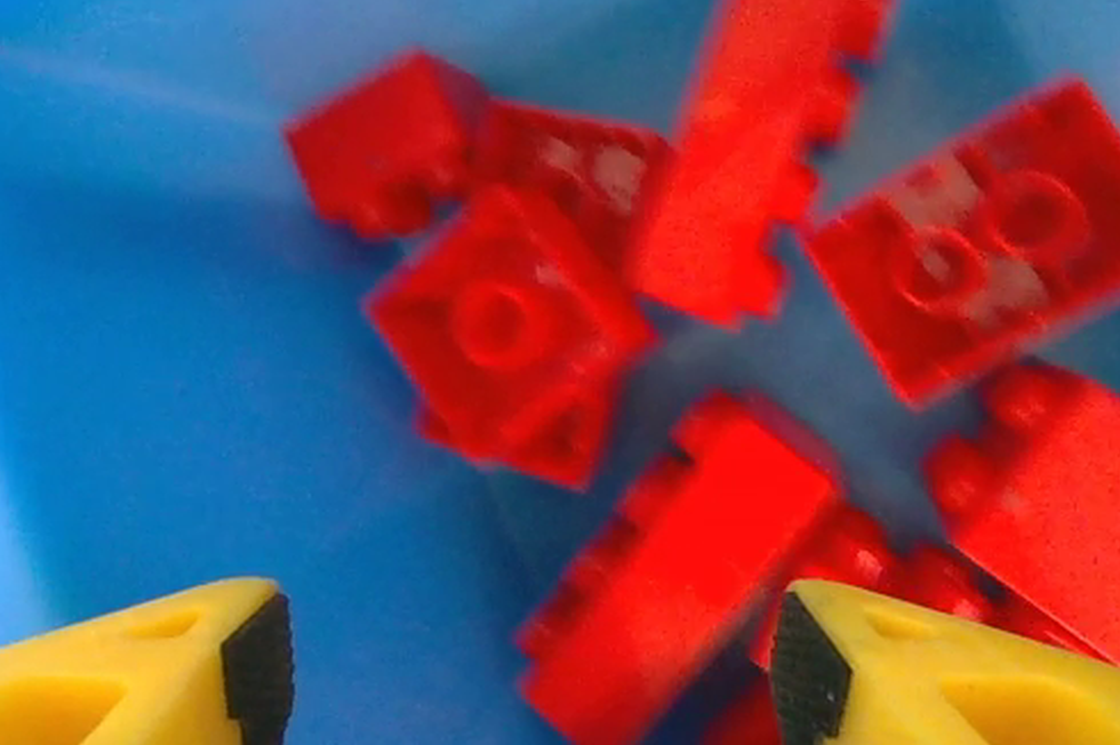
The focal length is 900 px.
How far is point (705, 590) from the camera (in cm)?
14.3
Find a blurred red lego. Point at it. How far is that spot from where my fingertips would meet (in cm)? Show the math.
Where the fingertips would meet: pixel (534, 621), depth ≈ 9.3 cm
Blurred red lego: pixel (670, 570), depth ≈ 14.5 cm
Forward = object depth - fingertip depth = 14.5 - 9.3 = 5.2 cm
Right of the fingertips ≈ 2.2 cm
Down from the fingertips ≈ 1.1 cm
Distance = sqrt(forward^2 + right^2 + down^2) = sqrt(5.2^2 + 2.2^2 + 1.1^2) = 5.8 cm
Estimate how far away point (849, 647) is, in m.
0.075
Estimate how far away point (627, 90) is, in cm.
16.8
